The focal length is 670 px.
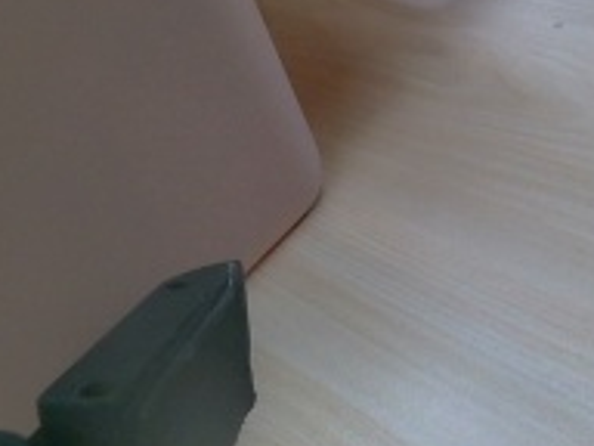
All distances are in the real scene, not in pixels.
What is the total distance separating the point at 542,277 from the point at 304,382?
0.077 metres

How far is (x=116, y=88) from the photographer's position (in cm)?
17.7

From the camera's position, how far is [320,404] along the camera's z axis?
193 mm

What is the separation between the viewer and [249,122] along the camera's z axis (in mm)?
206

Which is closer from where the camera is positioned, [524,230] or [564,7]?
[524,230]

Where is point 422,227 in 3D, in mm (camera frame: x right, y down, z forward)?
(41, 1, 219)

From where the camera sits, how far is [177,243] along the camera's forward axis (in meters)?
0.205

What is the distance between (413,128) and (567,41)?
7.0 centimetres

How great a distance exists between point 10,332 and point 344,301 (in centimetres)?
9.0

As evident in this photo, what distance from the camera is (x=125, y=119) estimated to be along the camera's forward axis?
18.1 cm

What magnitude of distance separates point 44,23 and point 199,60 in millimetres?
39

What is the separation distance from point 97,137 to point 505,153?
12.8 centimetres

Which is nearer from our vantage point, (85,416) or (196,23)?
(85,416)

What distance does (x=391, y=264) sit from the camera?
214 millimetres

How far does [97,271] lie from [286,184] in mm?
64

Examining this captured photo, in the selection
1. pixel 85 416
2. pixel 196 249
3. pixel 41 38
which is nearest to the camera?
pixel 85 416

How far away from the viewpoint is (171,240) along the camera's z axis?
0.203 m

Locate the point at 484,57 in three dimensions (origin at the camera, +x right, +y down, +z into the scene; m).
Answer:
(0.074, -0.066, 0.260)

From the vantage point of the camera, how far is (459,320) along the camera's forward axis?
0.628 ft

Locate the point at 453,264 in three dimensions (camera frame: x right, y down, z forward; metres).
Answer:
(0.049, 0.013, 0.205)

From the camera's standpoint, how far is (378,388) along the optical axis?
188 millimetres

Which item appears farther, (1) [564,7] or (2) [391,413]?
(1) [564,7]

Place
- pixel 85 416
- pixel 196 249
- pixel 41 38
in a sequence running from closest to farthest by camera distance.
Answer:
pixel 85 416, pixel 41 38, pixel 196 249
